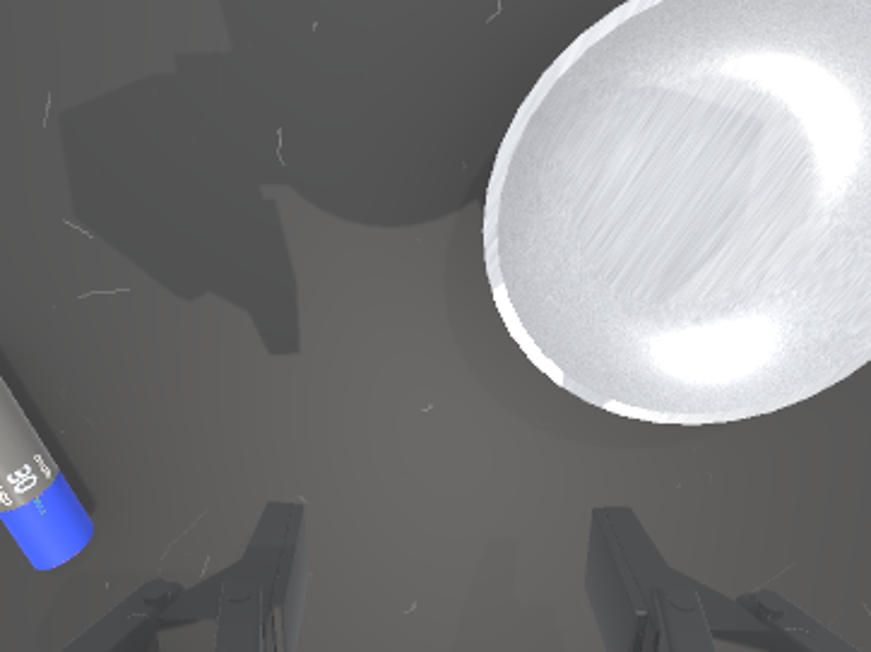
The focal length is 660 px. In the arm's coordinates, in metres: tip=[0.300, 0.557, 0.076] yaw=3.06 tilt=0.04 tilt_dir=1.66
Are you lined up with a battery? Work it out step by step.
Battery: pixel (3, 455)
Where the gripper would land: (434, 420)
Error right in the picture ≈ -0.115 m
Error up in the picture ≈ 0.000 m
Picture right, in the arm's axes = (cos(yaw), sin(yaw)) = (cos(3.06), sin(3.06)) = (-0.997, 0.082)
Picture up, in the arm's axes = (-sin(yaw), cos(yaw)) = (-0.082, -0.997)
Move = error right * picture right + error up * picture up = -0.115 * (-0.997, 0.082) + 0.000 * (-0.082, -0.997) = (0.115, -0.009) m
Target = tip + move = (0.300, 0.557) + (0.115, -0.009) = (0.415, 0.548) m
Distance to move = sqrt(0.115^2 + (-0.009)^2) = 0.115 m
Lined up (within 0.02 m)? 0.115 >= 0.02, so no
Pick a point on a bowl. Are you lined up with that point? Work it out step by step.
Bowl: pixel (732, 191)
Where the gripper would land: (434, 420)
Error right in the picture ≈ 0.069 m
Error up in the picture ≈ 0.067 m
Picture right, in the arm's axes = (cos(yaw), sin(yaw)) = (cos(3.06), sin(3.06)) = (-0.997, 0.082)
Picture up, in the arm's axes = (-sin(yaw), cos(yaw)) = (-0.082, -0.997)
Move = error right * picture right + error up * picture up = 0.069 * (-0.997, 0.082) + 0.067 * (-0.082, -0.997) = (-0.074, -0.061) m
Target = tip + move = (0.300, 0.557) + (-0.074, -0.061) = (0.226, 0.496) m
Distance to move = sqrt((-0.074)^2 + (-0.061)^2) = 0.096 m
Lined up (within 0.02 m)? 0.096 >= 0.02, so no
